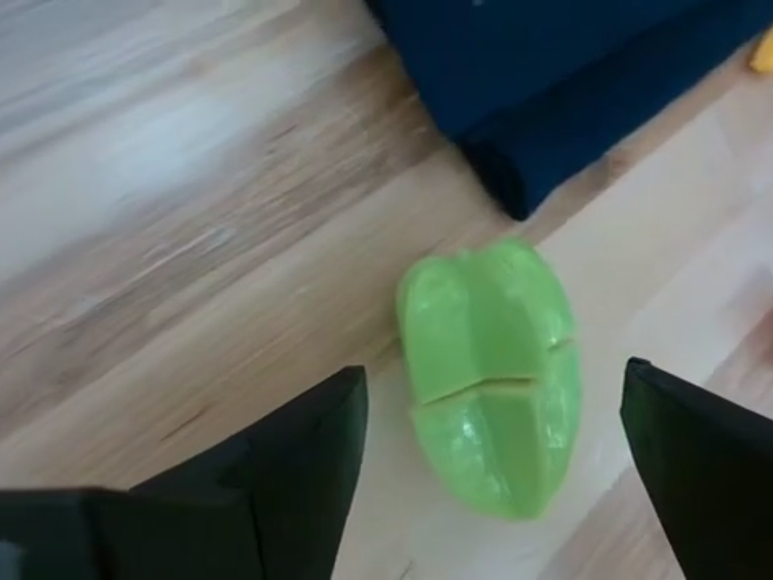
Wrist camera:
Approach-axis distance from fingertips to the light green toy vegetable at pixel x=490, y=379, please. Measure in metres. roughly 0.019 m
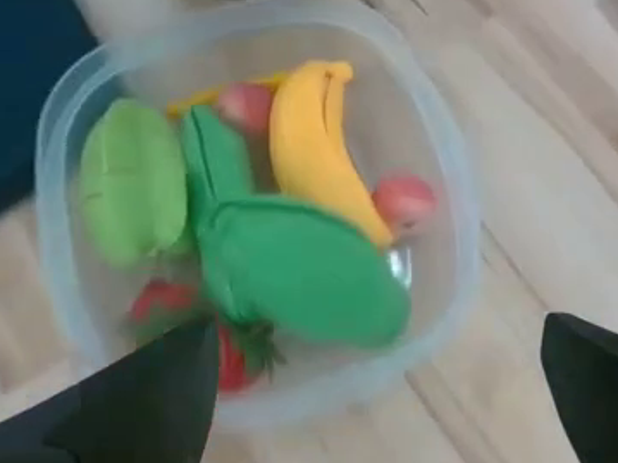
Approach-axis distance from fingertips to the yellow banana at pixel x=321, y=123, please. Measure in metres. roughly 0.152 m
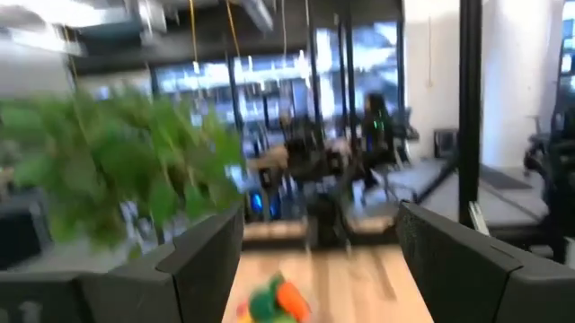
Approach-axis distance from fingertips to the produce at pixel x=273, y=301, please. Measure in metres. roughly 0.293 m
